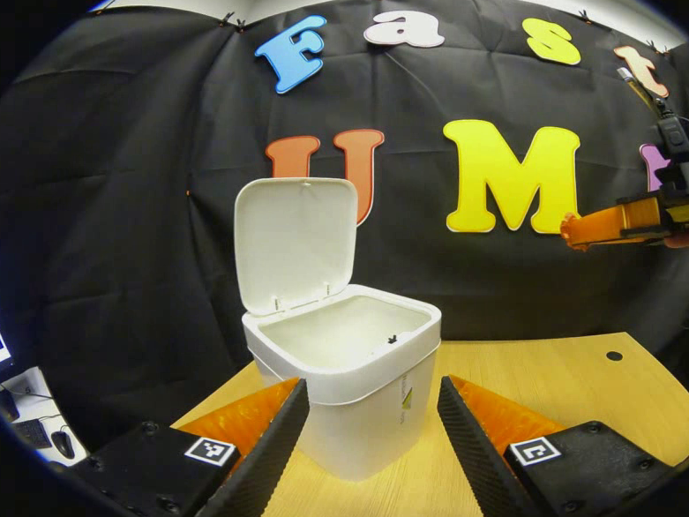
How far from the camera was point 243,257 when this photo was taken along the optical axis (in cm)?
33.1

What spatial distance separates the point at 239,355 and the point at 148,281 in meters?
0.416

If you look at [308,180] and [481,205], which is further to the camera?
[481,205]

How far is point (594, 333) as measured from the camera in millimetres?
543

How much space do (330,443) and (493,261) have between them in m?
0.550

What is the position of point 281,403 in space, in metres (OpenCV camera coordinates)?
(-0.032, 0.076, 0.115)

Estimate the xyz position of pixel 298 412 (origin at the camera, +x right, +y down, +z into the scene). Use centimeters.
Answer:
(-2.5, 8.5, 11.9)

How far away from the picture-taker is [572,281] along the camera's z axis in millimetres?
534

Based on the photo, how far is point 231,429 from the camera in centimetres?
8.8

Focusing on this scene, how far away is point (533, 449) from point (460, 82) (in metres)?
0.782

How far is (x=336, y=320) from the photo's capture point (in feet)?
1.439

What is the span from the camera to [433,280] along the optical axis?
649 mm

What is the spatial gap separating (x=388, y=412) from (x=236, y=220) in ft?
1.020

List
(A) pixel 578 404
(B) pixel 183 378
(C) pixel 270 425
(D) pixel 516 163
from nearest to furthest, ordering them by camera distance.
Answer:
1. (C) pixel 270 425
2. (A) pixel 578 404
3. (D) pixel 516 163
4. (B) pixel 183 378

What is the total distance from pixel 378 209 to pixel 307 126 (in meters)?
0.326

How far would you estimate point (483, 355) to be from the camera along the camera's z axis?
1.977 feet

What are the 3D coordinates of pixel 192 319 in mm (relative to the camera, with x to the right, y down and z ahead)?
(-492, 213, 793)

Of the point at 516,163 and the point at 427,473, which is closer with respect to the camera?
the point at 427,473

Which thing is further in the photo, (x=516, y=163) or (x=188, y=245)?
(x=188, y=245)

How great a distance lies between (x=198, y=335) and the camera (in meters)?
0.806

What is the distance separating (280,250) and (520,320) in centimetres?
61.9

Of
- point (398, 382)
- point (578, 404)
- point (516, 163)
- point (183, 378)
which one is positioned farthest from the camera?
point (183, 378)

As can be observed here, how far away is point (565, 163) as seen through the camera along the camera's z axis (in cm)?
48.6
